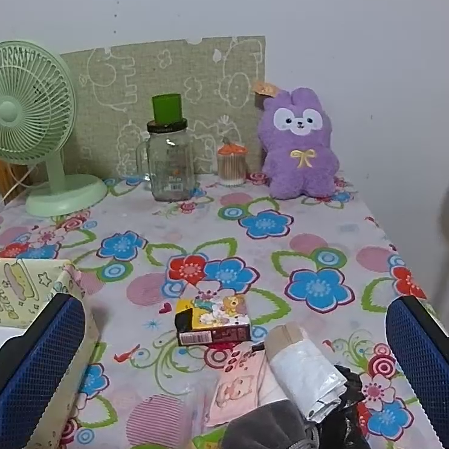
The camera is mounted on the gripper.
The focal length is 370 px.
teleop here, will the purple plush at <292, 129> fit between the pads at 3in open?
no
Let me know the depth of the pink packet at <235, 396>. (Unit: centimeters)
24.9cm
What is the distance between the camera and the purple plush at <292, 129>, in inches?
25.7in
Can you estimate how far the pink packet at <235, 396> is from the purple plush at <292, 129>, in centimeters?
49.3cm
